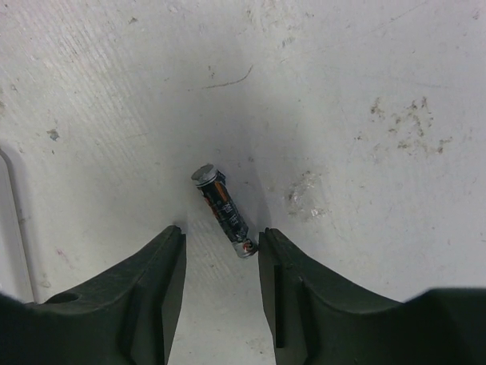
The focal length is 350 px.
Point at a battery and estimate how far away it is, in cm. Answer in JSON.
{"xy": [209, 179], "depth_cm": 13.4}
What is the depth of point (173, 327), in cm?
11.8
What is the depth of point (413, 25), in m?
0.12
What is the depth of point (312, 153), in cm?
13.9
